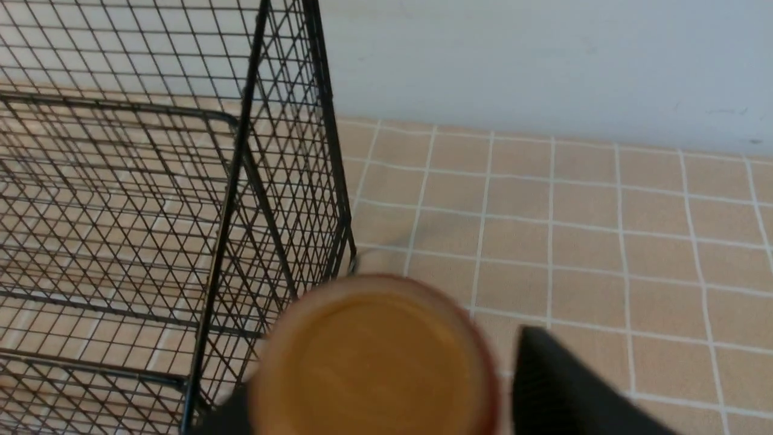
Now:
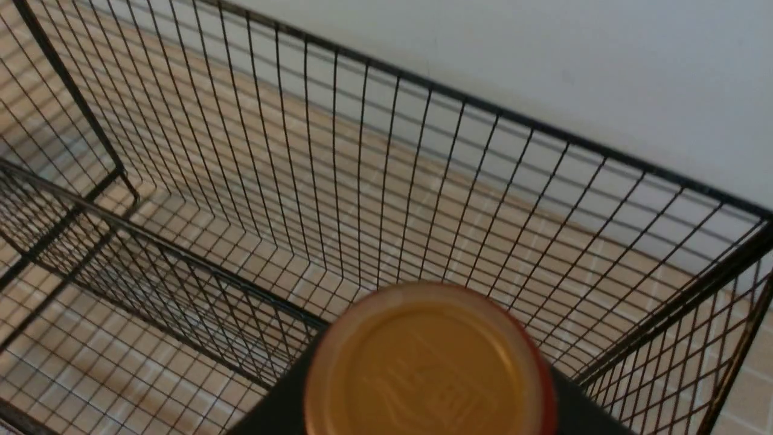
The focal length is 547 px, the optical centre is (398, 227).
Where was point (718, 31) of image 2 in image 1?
out of view
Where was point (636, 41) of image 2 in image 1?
out of view
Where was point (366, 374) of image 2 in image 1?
moved
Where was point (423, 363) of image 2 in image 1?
moved
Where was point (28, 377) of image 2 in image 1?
out of view
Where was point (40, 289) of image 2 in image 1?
out of view
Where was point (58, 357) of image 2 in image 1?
out of view
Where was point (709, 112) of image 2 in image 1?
out of view
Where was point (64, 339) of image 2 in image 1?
out of view
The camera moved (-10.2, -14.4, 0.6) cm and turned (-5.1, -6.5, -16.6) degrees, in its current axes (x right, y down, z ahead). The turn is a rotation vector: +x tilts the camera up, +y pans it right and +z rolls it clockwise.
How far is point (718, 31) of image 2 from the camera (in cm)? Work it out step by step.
In image 1: out of view, so can't triangulate
Depth ≈ 30.2 cm
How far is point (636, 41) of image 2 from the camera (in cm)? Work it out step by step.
In image 1: out of view, so can't triangulate
Depth ≈ 33.0 cm
